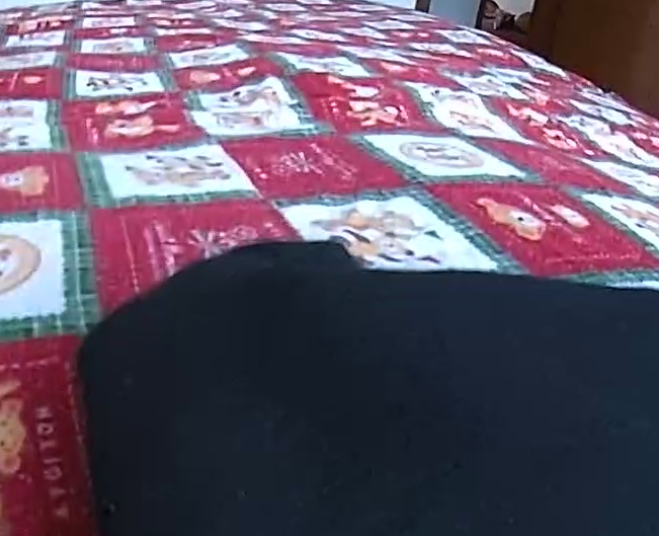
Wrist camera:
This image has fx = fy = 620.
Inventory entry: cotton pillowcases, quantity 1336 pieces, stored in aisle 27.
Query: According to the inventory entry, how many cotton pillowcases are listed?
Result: 1336 pieces
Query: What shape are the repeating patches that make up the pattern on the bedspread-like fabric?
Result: Squares
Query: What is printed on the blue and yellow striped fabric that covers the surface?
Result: The fabric isn't blue and yellow striped; it has a red, white and green patchwork pattern with holiday pictures.
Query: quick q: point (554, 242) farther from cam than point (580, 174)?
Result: No
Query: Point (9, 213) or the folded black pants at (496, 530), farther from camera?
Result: point (9, 213)
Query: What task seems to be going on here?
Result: Handling or folding a dark garment
